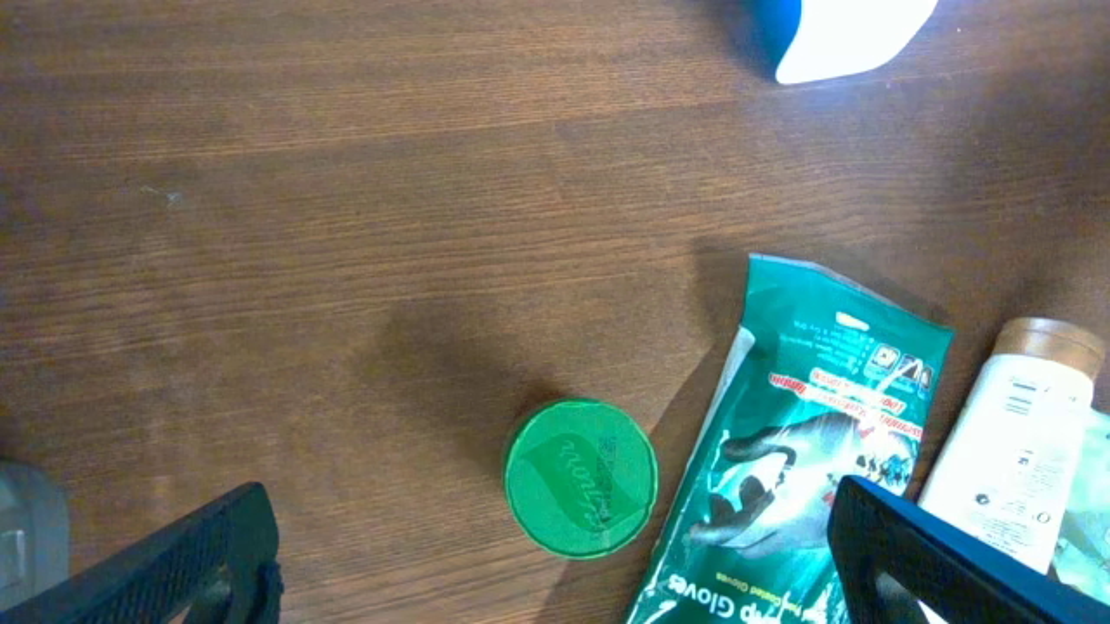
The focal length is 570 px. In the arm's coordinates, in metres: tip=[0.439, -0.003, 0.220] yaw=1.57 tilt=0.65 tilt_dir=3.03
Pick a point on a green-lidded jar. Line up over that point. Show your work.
Green-lidded jar: pixel (580, 453)
Spot straight below the gripper: (524, 457)
Offset right in the picture: about 0.024 m
Offset up in the picture: about 0.002 m
Picture right, in the arm's axes = (cos(yaw), sin(yaw)) = (cos(1.57), sin(1.57)) = (0.001, 1.000)
Picture up, in the arm's axes = (-sin(yaw), cos(yaw)) = (-1.000, 0.001)
Move = offset right * picture right + offset up * picture up = 0.024 * (0.001, 1.000) + 0.002 * (-1.000, 0.001) = (-0.002, 0.024) m
New position = tip + move = (0.439, -0.003) + (-0.002, 0.024) = (0.437, 0.021) m
Length of the move = sqrt((-0.002)^2 + 0.024^2) = 0.024 m
Lined up to begin with (within 0.02 m)? 0.024 >= 0.02, so no
